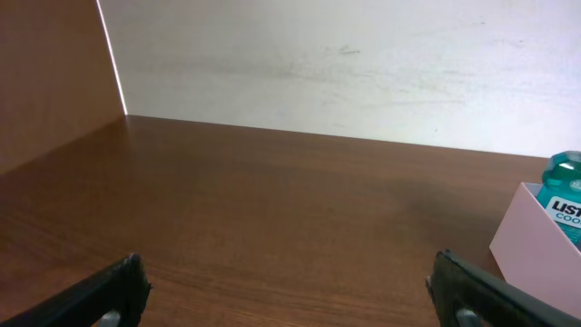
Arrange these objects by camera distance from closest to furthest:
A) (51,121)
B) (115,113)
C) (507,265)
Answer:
(507,265) → (51,121) → (115,113)

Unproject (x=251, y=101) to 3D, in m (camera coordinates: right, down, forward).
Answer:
(-0.088, -0.138, 0.646)

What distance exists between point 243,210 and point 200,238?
0.238 ft

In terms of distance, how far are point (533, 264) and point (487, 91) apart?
0.373 m

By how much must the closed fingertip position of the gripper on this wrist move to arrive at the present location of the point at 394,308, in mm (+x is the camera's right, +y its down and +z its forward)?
(100, 105, 186)

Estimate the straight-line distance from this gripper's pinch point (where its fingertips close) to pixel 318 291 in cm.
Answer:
22.5

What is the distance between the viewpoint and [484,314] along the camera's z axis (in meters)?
0.070

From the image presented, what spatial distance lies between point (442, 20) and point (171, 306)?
57.6 centimetres

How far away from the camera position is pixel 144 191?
446 millimetres

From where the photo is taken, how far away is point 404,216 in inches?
15.86

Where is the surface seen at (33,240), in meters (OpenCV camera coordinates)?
(-0.311, 0.091, 0.351)

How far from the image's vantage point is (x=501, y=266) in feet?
1.049

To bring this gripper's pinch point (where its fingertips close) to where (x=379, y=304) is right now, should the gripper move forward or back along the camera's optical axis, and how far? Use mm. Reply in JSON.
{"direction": "forward", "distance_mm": 189}

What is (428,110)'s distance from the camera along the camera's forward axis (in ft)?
1.873

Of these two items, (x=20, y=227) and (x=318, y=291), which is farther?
(x=20, y=227)

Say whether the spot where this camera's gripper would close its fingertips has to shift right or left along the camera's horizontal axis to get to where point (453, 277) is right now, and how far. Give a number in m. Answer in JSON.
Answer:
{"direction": "right", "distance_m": 0.047}

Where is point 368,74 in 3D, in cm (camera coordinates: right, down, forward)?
(14.8, -17.4, 56.6)

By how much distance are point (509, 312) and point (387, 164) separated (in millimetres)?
484

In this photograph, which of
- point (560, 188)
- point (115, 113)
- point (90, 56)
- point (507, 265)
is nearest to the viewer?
point (560, 188)

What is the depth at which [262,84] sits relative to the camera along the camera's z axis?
2.040 ft

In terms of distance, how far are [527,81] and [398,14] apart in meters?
0.255

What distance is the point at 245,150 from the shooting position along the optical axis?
1.876 ft

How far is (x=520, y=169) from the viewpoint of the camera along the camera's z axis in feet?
1.723

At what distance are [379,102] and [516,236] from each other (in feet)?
1.153

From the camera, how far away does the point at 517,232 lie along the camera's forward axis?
296 millimetres

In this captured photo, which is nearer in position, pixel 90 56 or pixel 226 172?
pixel 226 172
